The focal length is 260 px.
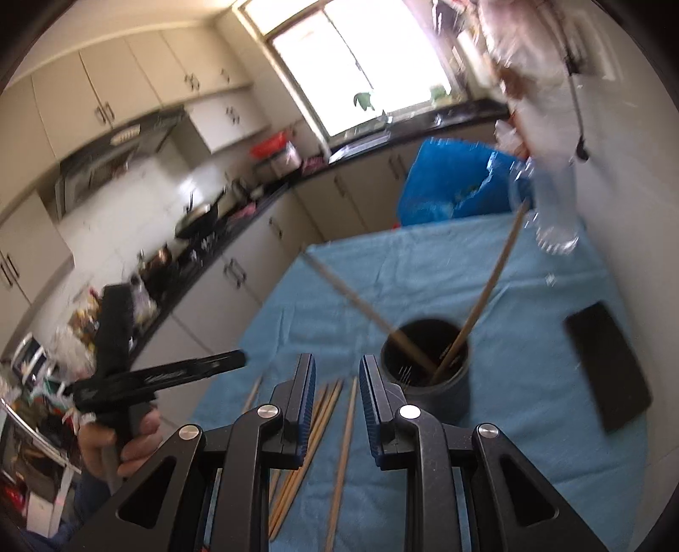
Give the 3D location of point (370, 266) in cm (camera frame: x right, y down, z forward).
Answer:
(7.3, -5.5, 52.9)

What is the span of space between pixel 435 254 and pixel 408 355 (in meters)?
0.275

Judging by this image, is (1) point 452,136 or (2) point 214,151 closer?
(1) point 452,136

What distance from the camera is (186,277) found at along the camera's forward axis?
1.087m

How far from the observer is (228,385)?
1.475 ft

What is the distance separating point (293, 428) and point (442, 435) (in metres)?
0.047

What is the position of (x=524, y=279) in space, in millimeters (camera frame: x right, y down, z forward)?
(285, -22, 314)

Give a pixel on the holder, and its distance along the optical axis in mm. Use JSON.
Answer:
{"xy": [425, 364], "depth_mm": 234}

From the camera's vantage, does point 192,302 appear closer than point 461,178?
No

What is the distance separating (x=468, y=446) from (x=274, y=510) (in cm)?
29.2

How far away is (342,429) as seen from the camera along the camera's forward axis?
293mm

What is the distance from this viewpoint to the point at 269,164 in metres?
1.528

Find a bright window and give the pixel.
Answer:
(361,63)

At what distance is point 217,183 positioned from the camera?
1763mm

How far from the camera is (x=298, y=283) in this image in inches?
24.32

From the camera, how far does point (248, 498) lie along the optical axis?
44 millimetres

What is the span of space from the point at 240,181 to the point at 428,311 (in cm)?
186.0

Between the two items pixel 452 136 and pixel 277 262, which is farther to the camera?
pixel 277 262

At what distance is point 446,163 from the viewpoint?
2.116ft
